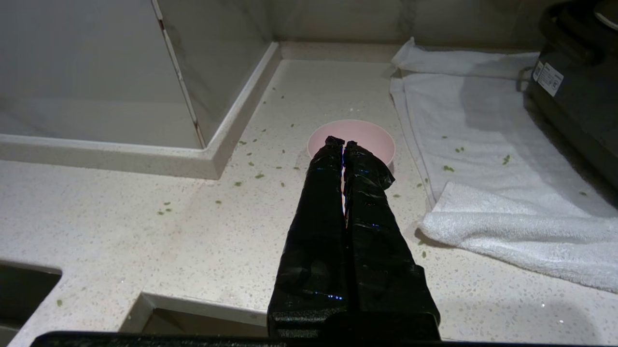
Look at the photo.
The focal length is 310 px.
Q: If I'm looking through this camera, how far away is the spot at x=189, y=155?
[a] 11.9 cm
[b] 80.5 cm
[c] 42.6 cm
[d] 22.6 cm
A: [c]
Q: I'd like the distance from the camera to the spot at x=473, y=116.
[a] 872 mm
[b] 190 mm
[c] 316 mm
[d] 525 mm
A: [d]
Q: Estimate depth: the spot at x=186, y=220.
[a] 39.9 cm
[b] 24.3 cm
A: [a]
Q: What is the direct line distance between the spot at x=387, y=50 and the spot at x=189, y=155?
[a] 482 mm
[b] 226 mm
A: [a]
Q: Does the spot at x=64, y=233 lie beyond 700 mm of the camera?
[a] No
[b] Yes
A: [a]
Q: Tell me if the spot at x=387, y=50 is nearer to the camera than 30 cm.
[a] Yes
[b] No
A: [b]
